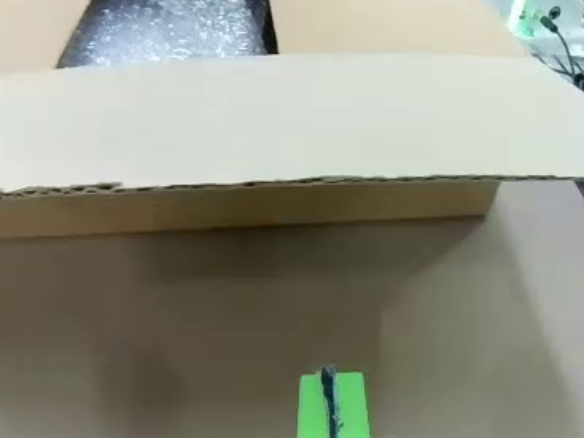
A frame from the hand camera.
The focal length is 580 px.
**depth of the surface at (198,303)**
0.28 meters

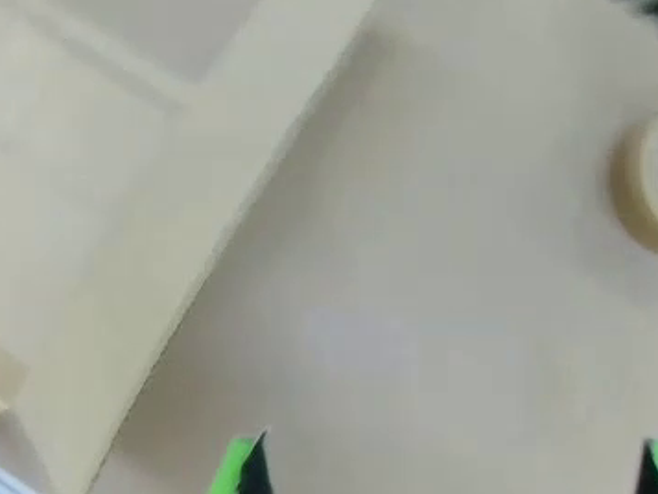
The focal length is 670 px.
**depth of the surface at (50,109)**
0.46 meters

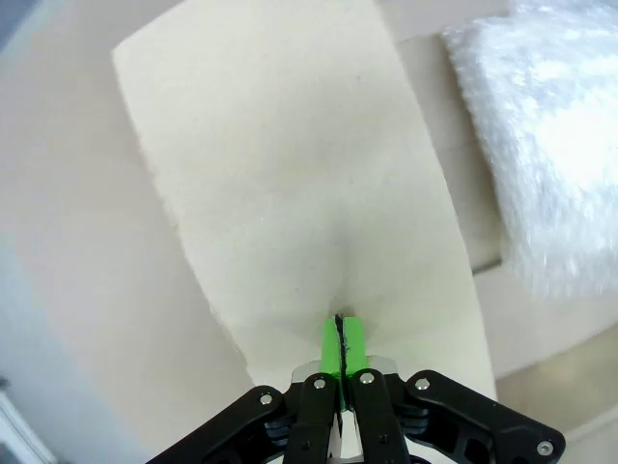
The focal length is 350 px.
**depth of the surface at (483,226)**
0.24 meters

